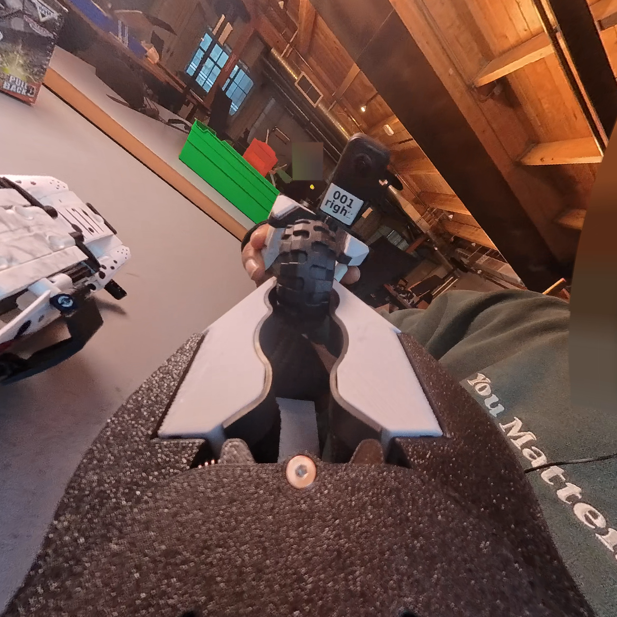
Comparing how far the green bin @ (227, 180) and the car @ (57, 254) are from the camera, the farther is the green bin.
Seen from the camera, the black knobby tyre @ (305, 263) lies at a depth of 4.3 inches.
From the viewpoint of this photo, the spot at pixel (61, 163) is 13.5 inches away.
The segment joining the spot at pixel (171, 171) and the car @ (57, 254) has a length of 21.4 inches.
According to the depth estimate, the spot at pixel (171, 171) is 22.1 inches from the camera.
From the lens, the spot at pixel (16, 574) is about 4.2 inches away.
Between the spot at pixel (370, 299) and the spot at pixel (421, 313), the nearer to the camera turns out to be the spot at pixel (421, 313).
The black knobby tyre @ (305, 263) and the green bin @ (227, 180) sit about 27.1 inches from each other.
